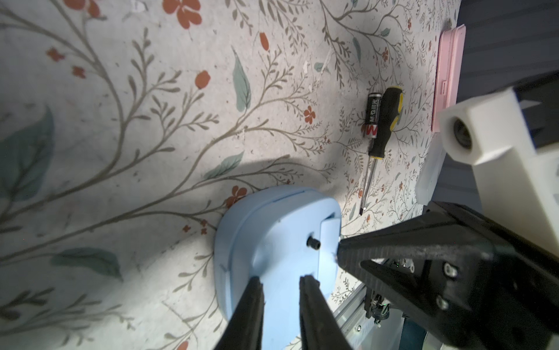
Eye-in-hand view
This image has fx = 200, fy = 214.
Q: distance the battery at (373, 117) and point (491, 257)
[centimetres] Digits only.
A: 15.9
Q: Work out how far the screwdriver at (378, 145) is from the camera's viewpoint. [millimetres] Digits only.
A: 238
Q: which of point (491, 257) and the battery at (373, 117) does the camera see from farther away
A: battery at (373, 117)
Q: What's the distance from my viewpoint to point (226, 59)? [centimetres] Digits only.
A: 10.6
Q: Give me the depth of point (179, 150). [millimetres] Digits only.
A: 97
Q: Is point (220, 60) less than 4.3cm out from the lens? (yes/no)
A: no
